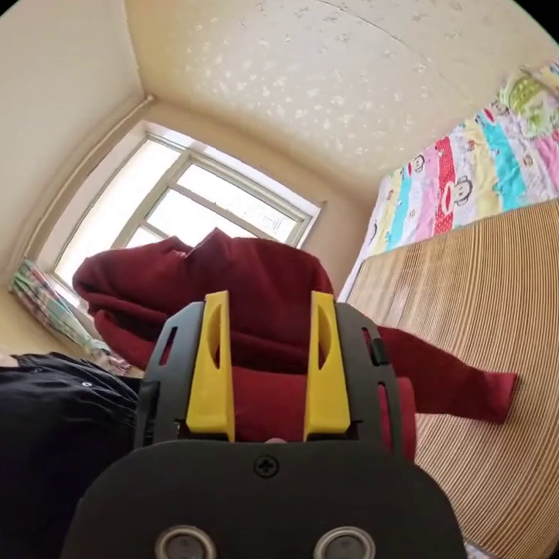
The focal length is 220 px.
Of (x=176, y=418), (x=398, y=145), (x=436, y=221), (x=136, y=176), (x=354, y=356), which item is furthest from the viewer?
(x=136, y=176)

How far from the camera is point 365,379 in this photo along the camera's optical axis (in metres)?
0.070

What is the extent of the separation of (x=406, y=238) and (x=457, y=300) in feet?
1.887

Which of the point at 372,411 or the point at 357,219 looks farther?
the point at 357,219

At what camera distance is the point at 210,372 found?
0.232 ft

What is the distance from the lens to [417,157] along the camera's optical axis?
1.339 metres

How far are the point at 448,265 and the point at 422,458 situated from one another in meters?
0.677

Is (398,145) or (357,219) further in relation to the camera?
(357,219)

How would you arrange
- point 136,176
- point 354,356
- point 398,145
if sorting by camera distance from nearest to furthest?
point 354,356 → point 398,145 → point 136,176

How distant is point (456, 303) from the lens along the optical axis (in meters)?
0.593

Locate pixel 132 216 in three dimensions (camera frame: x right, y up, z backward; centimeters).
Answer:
(-153.3, 70.2, -193.4)

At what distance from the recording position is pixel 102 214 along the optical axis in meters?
1.873

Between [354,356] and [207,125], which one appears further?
[207,125]

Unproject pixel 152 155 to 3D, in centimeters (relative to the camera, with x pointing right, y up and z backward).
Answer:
(-148.2, 152.4, -210.0)

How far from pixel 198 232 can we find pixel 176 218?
294 mm

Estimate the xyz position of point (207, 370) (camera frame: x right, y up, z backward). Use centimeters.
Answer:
(-2.6, -3.3, -7.1)

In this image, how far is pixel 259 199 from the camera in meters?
2.227

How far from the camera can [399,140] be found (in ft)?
4.313

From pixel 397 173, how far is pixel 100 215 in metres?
2.985

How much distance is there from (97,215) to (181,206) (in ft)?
3.336

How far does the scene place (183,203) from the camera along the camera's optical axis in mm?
2090

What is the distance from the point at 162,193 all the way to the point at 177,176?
10.44 inches

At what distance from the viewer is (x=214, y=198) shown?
2159 millimetres
